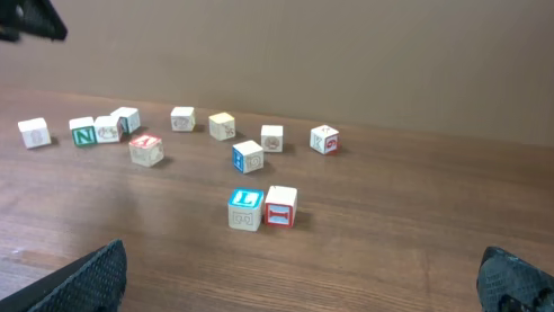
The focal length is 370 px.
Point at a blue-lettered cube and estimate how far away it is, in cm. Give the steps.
Position in the image: (247, 149)
Endpoints: (248, 141), (248, 171)
Apparent size = 171 - 141 = 30 px
Physical size ≈ 3.9 cm
Depth = focal length * physical size / apparent size = 370 * 3.9 / 30 = 48.1 cm
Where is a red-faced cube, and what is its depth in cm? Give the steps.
Position in the image: (279, 210)
Endpoints: (280, 186), (280, 225)
Apparent size = 225 - 186 = 39 px
Physical size ≈ 4.1 cm
Depth = focal length * physical size / apparent size = 370 * 4.1 / 39 = 38.9 cm
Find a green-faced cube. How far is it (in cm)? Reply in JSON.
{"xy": [127, 113], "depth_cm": 55.7}
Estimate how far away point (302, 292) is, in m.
0.313
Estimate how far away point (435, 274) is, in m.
0.338
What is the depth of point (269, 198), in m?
0.381
